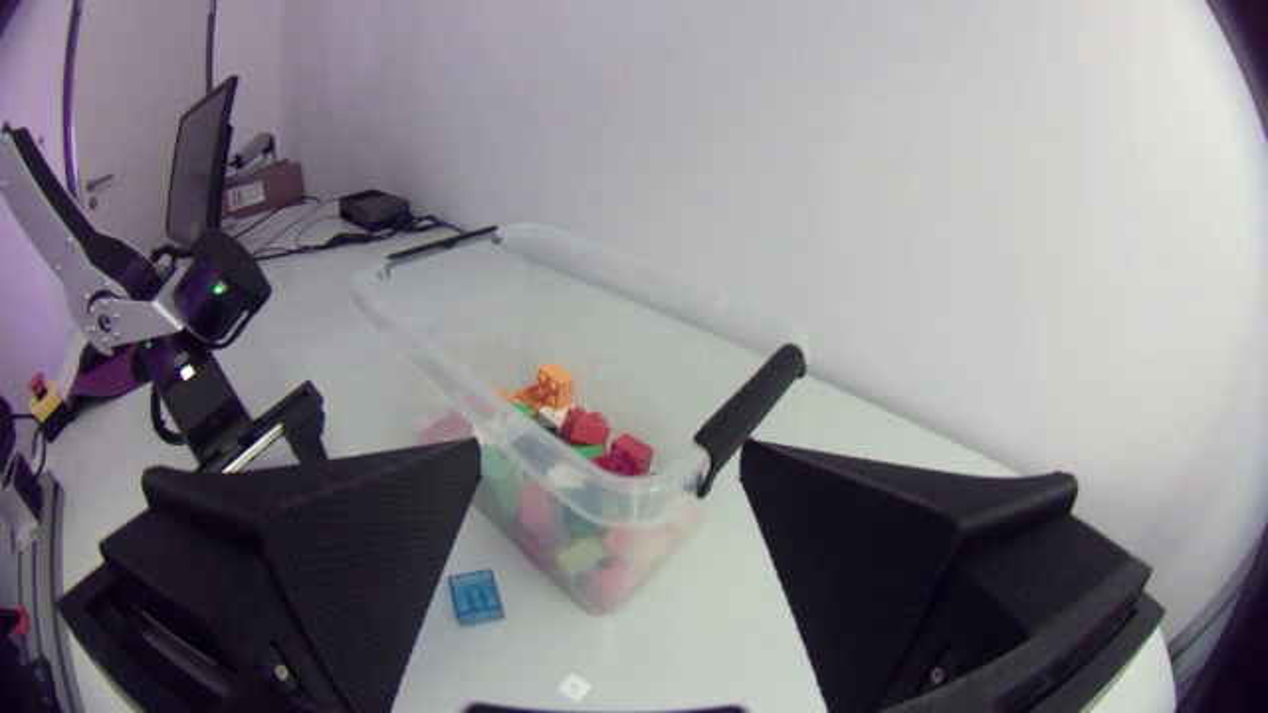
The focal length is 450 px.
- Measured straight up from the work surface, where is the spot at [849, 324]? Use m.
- 0.079 metres
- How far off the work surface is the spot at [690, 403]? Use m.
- 0.090 metres
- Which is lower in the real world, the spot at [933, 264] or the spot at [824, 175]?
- the spot at [933, 264]
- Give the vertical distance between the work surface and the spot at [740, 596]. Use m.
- 0.000 metres
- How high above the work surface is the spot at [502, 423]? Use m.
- 0.173 metres
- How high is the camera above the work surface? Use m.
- 0.301 metres
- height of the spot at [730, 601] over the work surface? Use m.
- 0.000 metres
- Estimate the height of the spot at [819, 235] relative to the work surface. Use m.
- 0.173 metres
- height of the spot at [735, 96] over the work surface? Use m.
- 0.319 metres
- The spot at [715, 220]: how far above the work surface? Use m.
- 0.152 metres
